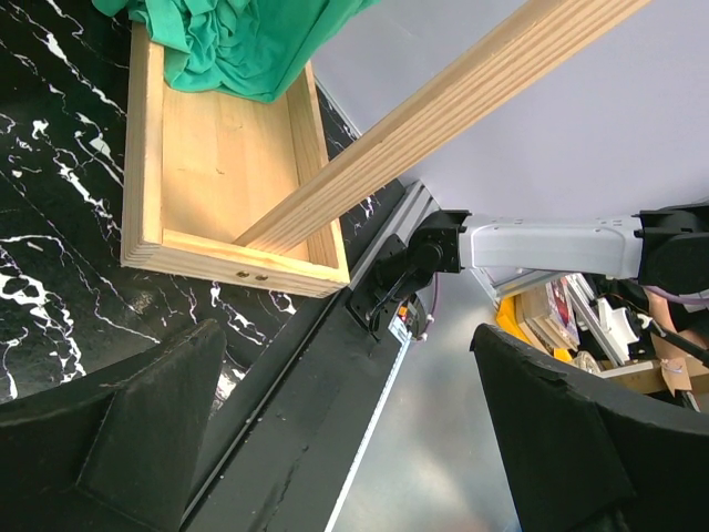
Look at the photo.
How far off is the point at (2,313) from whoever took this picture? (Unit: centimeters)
31 centimeters
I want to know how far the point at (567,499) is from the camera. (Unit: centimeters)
9 centimeters
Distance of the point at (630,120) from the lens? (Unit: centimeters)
69 centimeters
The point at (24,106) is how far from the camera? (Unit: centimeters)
37 centimeters
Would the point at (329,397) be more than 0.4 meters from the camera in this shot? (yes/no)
yes
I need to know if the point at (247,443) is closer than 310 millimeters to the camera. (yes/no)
no
